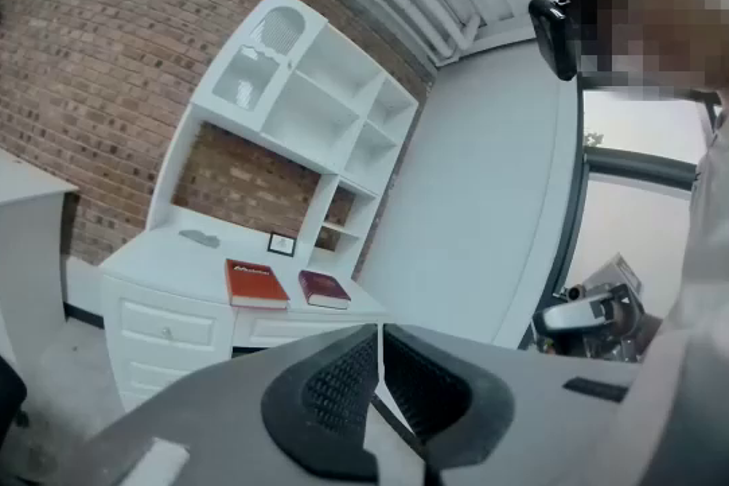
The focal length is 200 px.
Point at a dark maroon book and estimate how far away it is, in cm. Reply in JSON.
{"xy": [326, 288], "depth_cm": 73.6}
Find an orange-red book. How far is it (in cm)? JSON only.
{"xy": [254, 283], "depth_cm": 56.0}
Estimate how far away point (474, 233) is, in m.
1.04
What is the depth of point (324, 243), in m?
1.33
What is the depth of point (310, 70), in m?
0.95
